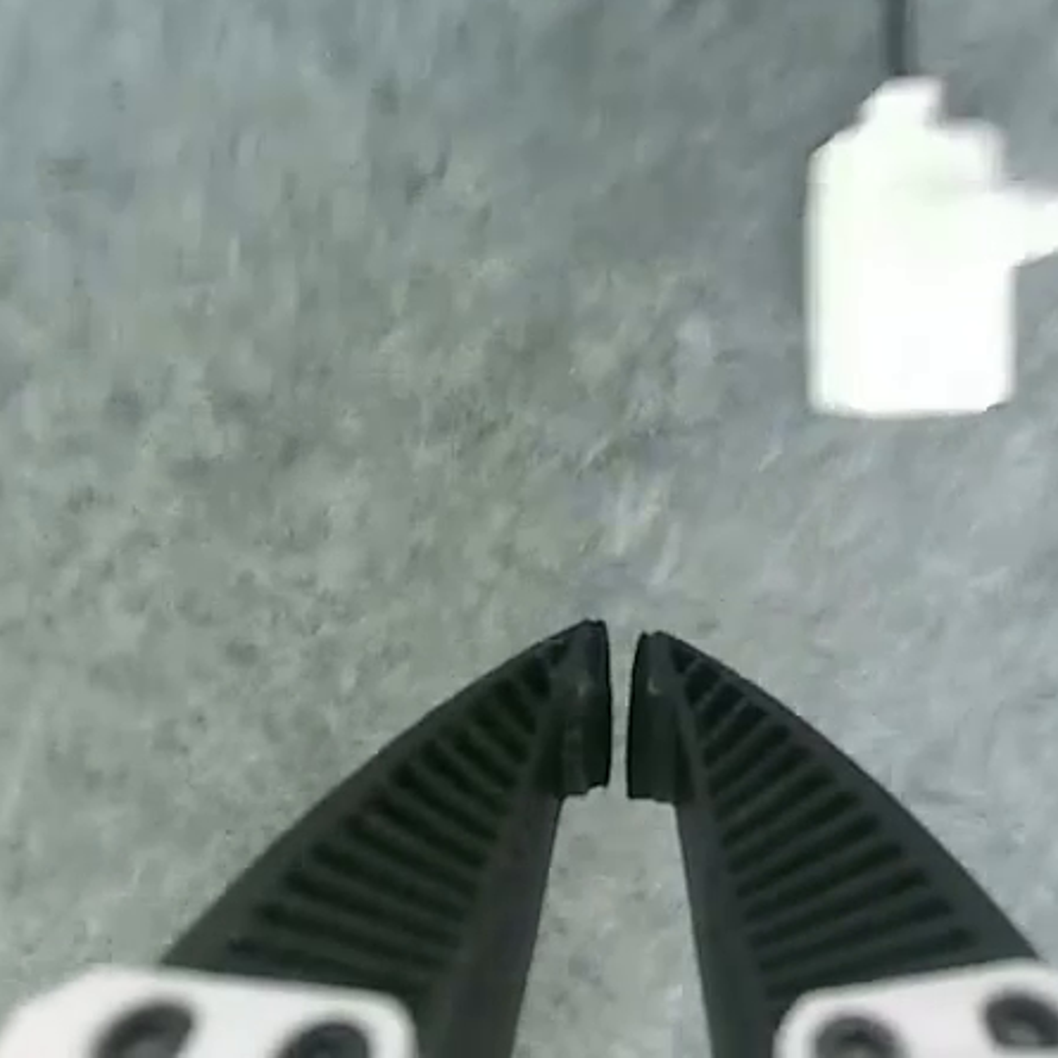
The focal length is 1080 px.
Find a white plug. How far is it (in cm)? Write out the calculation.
Location: (916, 227)
Endpoints: (854, 414), (1002, 146)
Apparent size = √((1002 - 854)² + (414 - 146)²) = 306 px
True size ≈ 5.5 cm
Distance from the camera = focal length × true size / apparent size = 1080 × 5.5 / 306 = 19.4 cm
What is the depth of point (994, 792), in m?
0.220
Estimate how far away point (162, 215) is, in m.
0.192
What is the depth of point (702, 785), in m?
0.103
